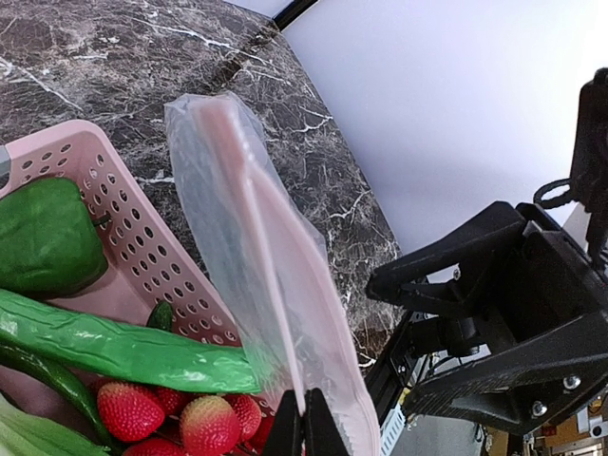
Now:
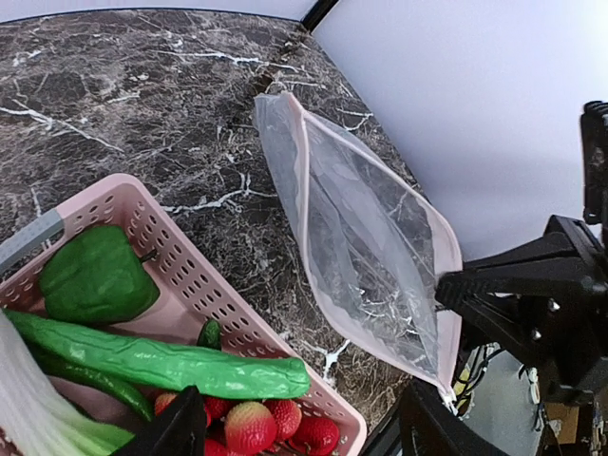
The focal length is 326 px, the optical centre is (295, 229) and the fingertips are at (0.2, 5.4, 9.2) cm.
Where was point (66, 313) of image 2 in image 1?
[0, 277]
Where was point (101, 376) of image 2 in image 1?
[34, 358]
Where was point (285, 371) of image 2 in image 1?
[252, 361]
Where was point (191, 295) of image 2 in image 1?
[142, 273]
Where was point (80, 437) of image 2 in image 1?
[8, 432]
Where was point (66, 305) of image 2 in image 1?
[1, 266]
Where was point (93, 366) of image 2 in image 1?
[26, 343]
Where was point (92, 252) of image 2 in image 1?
[39, 205]
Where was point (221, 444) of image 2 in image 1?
[177, 445]
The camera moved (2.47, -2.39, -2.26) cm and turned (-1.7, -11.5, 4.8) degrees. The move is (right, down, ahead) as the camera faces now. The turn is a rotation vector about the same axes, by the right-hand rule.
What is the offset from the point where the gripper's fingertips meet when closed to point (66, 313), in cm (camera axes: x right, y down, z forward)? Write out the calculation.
Same point in image 1: (0, 277)
Lens distortion: too large to triangulate
Depth by eye ~ 18.4 cm
Right of the camera ~ -16.0 cm
Down from the camera ~ 5.9 cm
Offset = (right, down, depth) - fingertips = (-16.0, 5.9, 18.4) - (0.2, 5.4, 9.2) = (-16.2, 0.5, 9.2) cm
Would closing now pinch that exact spot? no
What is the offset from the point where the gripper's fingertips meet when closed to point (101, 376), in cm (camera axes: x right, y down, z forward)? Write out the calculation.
Same point in image 1: (34, 358)
Lens distortion: too large to triangulate
Depth by eye ~ 18.8 cm
Right of the camera ~ -13.9 cm
Down from the camera ~ 10.5 cm
Offset = (right, down, depth) - fingertips = (-13.9, 10.5, 18.8) - (0.2, 5.4, 9.2) = (-14.1, 5.1, 9.6) cm
Would closing now pinch that exact spot? no
